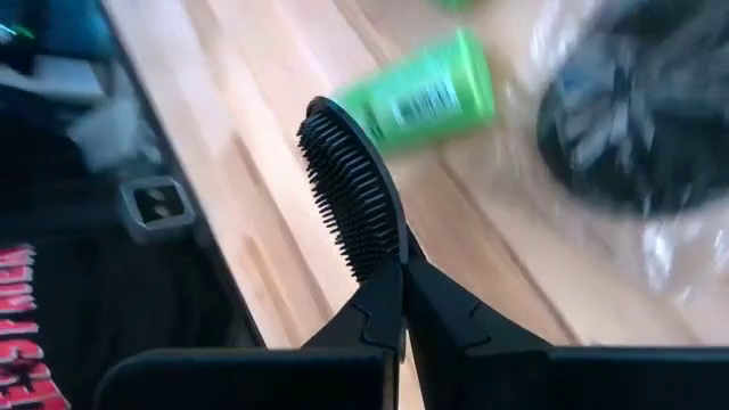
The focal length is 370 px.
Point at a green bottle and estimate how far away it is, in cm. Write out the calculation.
Position in the image: (424, 101)
Opposite edges: (402, 61), (440, 136)
Apparent size = √((440 - 402)² + (136 - 61)²) = 84 px
Real size ≈ 3.9 cm
Distance = focal length × real size / apparent size = 370 × 3.9 / 84 = 17.2 cm
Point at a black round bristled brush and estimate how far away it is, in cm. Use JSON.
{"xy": [355, 193], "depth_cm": 11.4}
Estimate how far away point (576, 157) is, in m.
0.140
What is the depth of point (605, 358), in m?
0.034
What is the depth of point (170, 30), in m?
0.360
